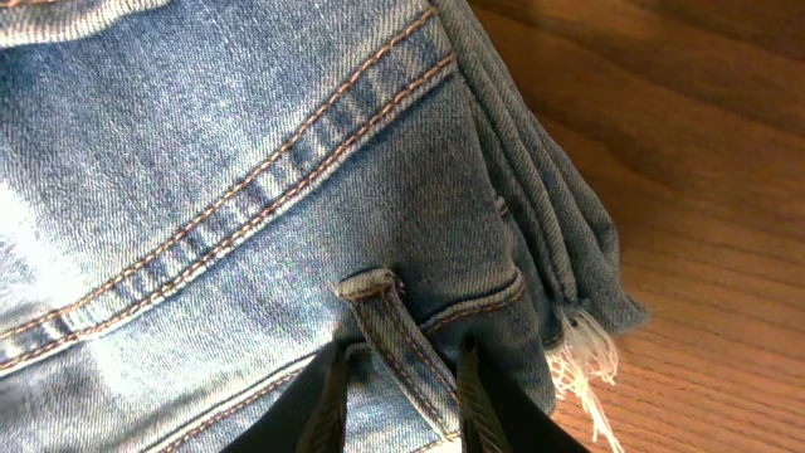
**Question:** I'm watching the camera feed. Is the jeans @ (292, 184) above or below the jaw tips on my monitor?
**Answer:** Above

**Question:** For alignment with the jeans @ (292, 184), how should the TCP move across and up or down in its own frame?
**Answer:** 2.6 cm left, 3.8 cm up

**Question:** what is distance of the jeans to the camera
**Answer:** About 10.2 cm

